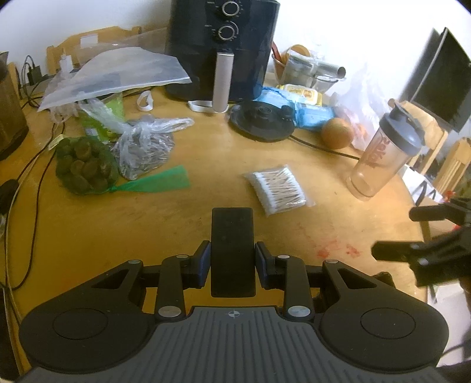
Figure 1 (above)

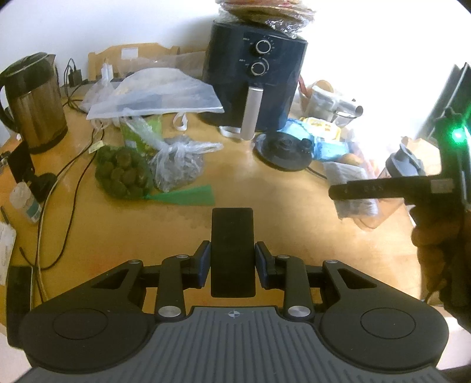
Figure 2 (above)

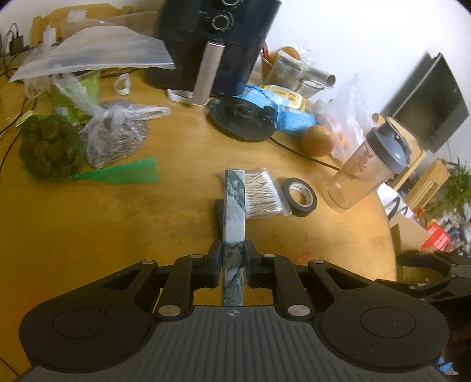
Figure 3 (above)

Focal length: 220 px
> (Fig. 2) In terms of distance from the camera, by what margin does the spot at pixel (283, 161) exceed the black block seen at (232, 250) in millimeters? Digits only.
284
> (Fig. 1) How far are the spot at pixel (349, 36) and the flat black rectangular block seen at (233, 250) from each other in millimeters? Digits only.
650
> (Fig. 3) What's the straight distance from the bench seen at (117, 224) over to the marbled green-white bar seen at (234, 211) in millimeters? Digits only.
176
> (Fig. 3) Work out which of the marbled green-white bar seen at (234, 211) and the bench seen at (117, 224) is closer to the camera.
marbled green-white bar
